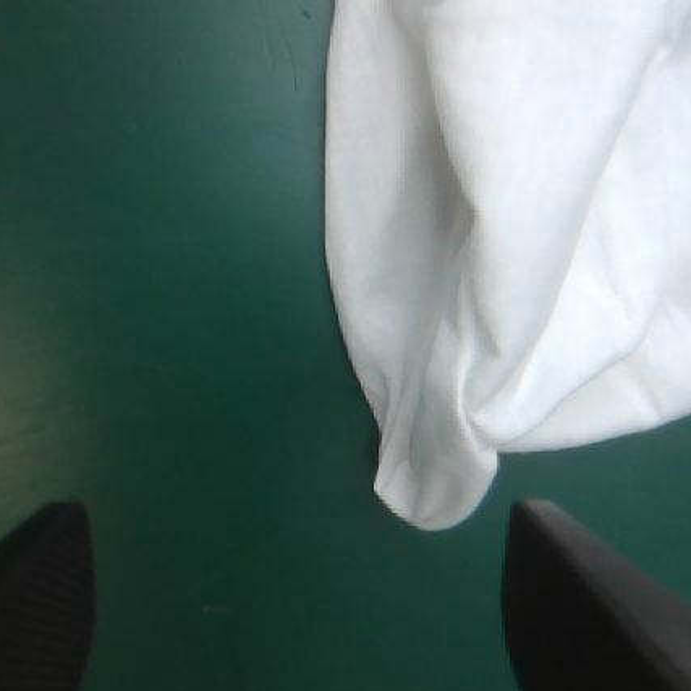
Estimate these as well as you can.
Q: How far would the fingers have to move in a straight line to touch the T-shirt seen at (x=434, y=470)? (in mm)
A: ~92 mm
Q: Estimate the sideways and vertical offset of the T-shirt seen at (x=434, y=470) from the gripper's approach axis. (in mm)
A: 34 mm right; 30 mm down
